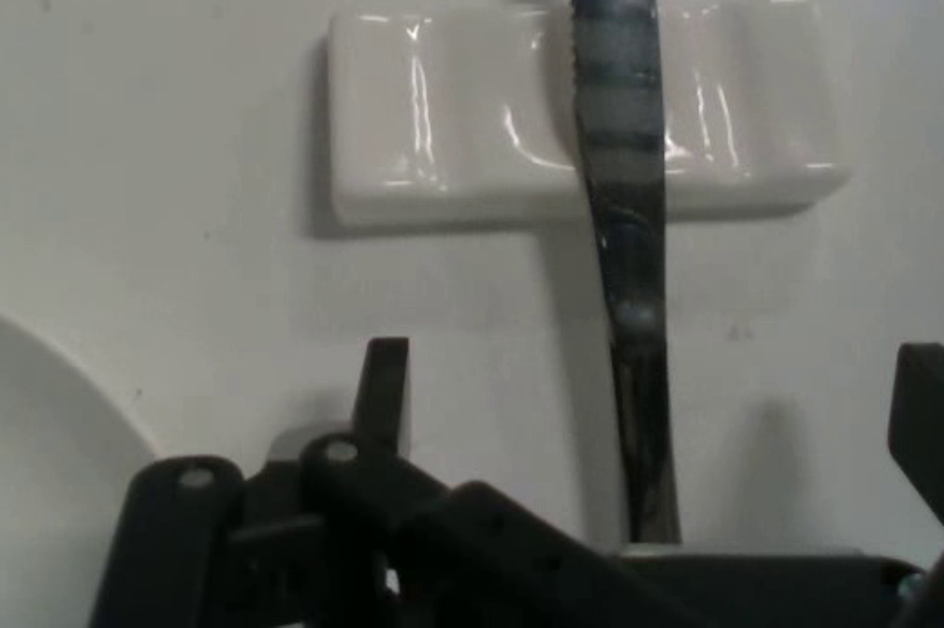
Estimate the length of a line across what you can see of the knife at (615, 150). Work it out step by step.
Real size: about 1.5 cm
Edge pixels: (582, 153), (664, 148)
Size in the image = sqrt((664 - 582)^2 + (153 - 148)^2) = 82 px
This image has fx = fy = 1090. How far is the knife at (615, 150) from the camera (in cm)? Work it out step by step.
Distance from the camera = focal length * real size / size in the image = 1090 * 1.5 / 82 = 19.9 cm
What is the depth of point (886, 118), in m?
0.228
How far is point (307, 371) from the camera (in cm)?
20.8
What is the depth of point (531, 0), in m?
0.230
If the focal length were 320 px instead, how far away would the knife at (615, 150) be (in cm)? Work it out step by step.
Distance from the camera = focal length * real size / size in the image = 320 * 1.5 / 82 = 5.9 cm
